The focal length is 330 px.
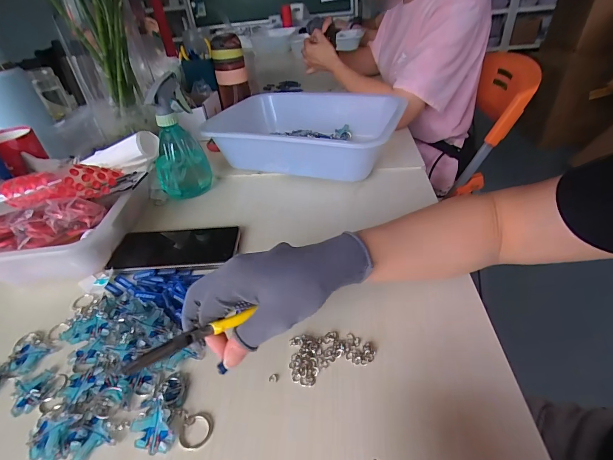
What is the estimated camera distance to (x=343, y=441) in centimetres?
26.1

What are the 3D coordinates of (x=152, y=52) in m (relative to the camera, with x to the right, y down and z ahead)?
(-0.398, -0.460, 0.862)

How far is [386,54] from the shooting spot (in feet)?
3.067

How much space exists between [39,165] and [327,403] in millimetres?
565

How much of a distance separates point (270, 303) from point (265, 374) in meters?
0.090

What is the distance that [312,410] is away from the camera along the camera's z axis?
27.6 cm

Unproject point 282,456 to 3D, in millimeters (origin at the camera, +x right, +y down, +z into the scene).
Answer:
(-19, 174, 255)

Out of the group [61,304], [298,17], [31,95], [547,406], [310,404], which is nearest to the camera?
[310,404]

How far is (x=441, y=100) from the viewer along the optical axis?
0.745 m

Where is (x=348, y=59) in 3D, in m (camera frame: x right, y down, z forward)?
(0.134, -0.538, 1.052)

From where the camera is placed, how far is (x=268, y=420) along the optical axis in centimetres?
27.1

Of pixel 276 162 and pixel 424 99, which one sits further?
pixel 424 99

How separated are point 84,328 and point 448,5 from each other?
847mm

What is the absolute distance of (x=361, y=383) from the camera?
0.937ft

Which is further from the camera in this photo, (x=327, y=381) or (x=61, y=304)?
(x=61, y=304)

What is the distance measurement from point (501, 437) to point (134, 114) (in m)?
0.679

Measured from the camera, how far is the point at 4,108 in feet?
2.032

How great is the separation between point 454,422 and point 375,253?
14.1cm

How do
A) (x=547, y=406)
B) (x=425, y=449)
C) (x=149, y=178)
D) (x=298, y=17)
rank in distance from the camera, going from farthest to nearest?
(x=298, y=17) → (x=149, y=178) → (x=547, y=406) → (x=425, y=449)

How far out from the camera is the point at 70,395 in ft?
0.954

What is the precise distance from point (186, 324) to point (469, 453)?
0.754 ft

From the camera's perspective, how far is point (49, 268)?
1.305ft

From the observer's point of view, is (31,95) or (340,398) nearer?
(340,398)
